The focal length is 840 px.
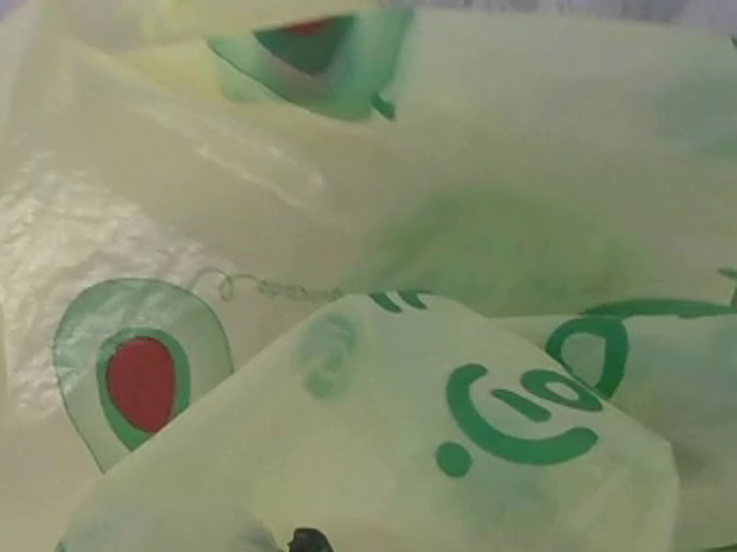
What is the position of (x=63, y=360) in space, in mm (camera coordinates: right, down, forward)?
(-73, 20, 194)

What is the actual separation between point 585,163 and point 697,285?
36mm

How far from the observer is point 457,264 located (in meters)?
0.198

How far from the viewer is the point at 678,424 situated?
0.176 m

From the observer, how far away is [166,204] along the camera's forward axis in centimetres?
19.7

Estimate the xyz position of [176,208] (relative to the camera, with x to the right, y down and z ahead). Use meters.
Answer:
(-0.046, -0.016, 0.197)

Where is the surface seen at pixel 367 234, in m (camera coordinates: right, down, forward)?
(-0.001, -0.010, 0.199)

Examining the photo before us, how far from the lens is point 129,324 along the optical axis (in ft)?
0.636

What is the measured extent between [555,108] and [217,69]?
0.078m

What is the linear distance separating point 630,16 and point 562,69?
39mm

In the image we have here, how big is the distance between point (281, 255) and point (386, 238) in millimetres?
25

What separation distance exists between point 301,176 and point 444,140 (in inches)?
1.34

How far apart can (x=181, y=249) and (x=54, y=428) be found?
0.173 ft

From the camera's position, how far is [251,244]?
19.8 cm

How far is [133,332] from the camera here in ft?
0.635

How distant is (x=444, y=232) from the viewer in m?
0.198

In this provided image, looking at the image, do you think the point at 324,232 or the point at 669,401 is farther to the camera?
the point at 324,232

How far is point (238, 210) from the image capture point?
0.197 metres

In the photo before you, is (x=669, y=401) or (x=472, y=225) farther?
(x=472, y=225)

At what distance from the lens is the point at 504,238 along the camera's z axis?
7.81 inches
